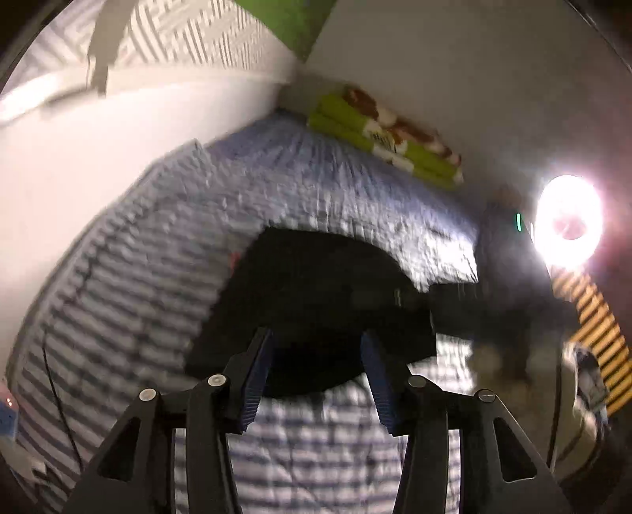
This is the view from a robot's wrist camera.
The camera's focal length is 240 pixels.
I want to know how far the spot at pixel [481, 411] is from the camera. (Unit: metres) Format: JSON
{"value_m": 0.054}
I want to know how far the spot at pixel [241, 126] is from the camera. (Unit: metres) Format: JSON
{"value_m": 0.806}
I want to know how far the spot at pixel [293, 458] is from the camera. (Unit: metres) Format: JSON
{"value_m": 0.179}
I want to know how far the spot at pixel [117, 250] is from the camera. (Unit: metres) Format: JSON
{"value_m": 0.250}
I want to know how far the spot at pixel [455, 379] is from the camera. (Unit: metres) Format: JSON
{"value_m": 0.309}
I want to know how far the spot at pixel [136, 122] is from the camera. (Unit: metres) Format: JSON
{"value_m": 0.253}
